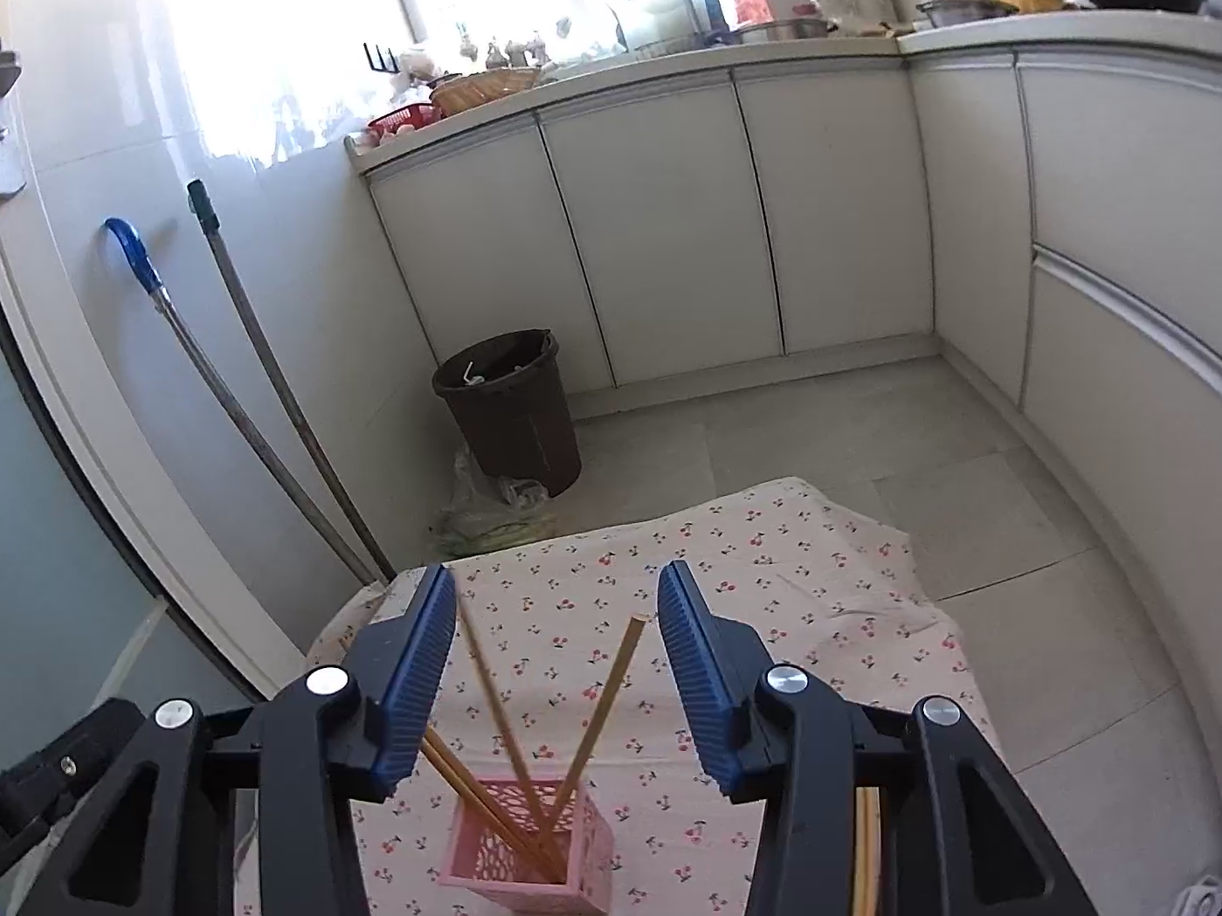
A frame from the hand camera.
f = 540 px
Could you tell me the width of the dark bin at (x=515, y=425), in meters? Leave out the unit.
0.217
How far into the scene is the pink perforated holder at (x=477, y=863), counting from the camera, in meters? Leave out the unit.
0.244
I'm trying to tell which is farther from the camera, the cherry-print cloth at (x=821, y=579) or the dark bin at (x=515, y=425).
dark bin
